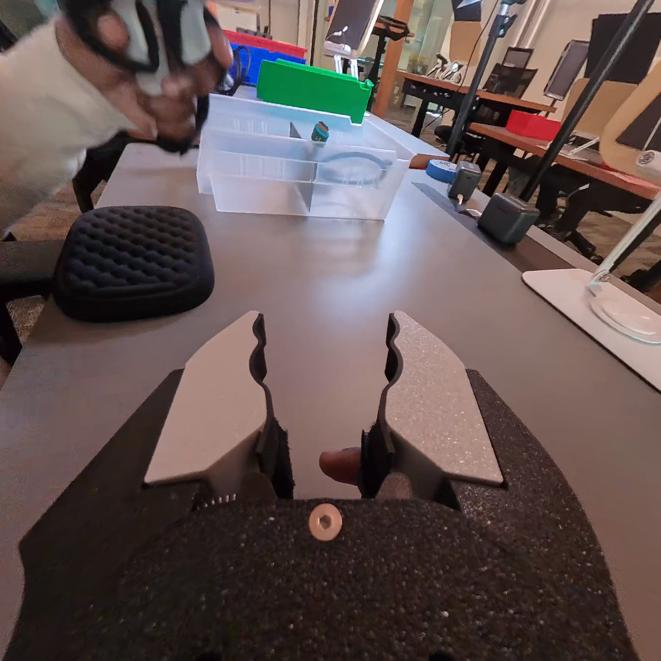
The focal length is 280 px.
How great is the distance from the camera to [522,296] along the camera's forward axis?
370mm

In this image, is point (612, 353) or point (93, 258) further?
point (612, 353)

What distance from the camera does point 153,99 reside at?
0.208m

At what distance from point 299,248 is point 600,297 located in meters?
0.424

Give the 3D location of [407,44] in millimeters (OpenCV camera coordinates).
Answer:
(1269, -4720, 4572)

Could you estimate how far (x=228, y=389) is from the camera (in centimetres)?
8.2

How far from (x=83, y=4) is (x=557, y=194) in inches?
103.60

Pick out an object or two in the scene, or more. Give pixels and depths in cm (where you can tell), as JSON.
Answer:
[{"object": "table", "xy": [322, 272], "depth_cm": 33.2}, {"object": "clear plastic bin", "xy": [296, 171]}, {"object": "green bin", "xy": [311, 89], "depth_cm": 69.9}, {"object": "blue tape roll", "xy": [441, 170], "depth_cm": 67.9}]

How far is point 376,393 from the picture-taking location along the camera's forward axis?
225 mm

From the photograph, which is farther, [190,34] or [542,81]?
[542,81]

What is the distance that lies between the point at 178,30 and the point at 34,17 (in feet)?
2.289

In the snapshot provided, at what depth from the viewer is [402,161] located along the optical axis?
15.43 inches

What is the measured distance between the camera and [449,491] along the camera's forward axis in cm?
6.0

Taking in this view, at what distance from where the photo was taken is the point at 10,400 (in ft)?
0.572

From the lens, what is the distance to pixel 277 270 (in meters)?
0.320

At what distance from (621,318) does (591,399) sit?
0.174 m

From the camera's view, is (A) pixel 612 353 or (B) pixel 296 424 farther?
(A) pixel 612 353

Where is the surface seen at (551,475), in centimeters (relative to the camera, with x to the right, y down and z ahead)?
(5.0, 3.2, 6.2)
